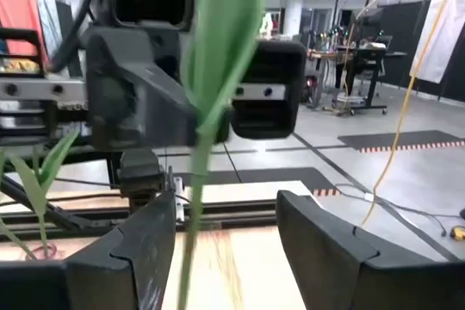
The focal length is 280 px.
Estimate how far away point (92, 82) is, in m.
0.130
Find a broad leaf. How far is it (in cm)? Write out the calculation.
Pixel: (57, 154)
Edges: (40, 185), (68, 134)
Size in pixels = sqrt((68 - 40)^2 + (185 - 134)^2) = 58 px
Actual size: about 6.1 cm
Distance = focal length * actual size / size in pixels = 280 * 6.1 / 58 = 29.4 cm
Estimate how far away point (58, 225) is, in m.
0.537
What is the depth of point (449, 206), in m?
2.152
